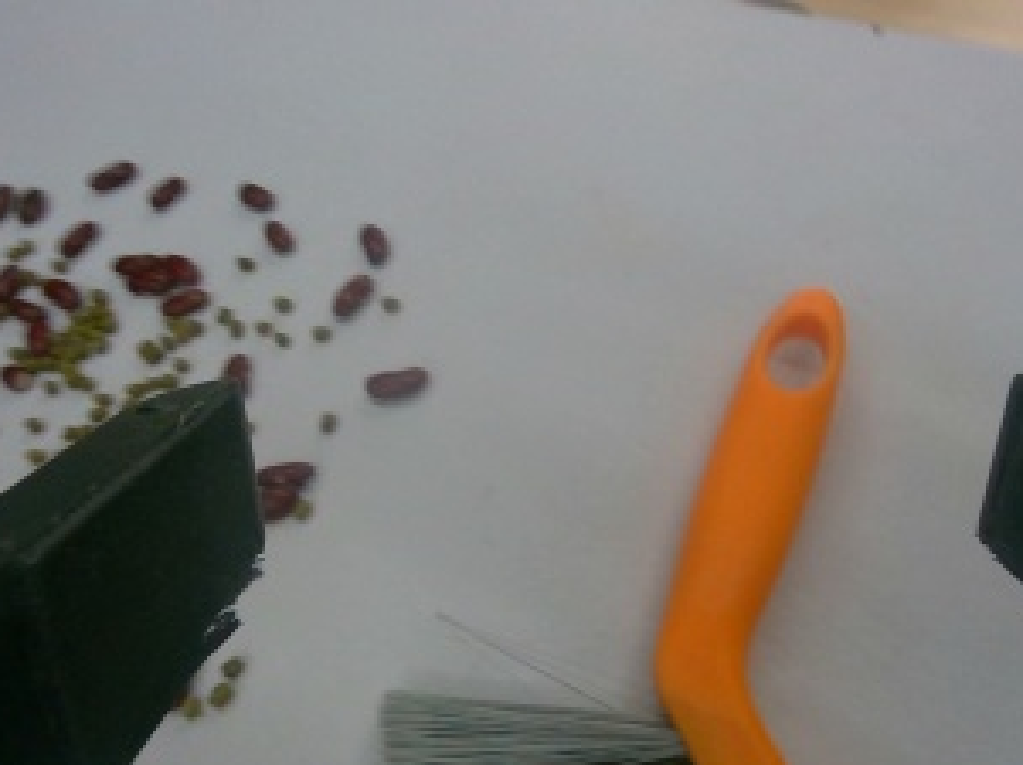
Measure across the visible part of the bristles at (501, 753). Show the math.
True size ≈ 6.5 cm
Edges: (385, 753), (684, 753)
Size in the image = 684 − 385 = 299 px
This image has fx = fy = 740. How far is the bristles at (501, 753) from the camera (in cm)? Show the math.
Distance from the camera = focal length × true size ÷ size in the image = 740 × 6.5 ÷ 299 = 16.1 cm
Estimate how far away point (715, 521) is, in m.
0.17
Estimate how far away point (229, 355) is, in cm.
22.3
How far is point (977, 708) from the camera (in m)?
0.16
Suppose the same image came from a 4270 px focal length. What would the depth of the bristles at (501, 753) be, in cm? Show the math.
Distance from the camera = focal length × true size ÷ size in the image = 4270 × 6.5 ÷ 299 = 92.8 cm
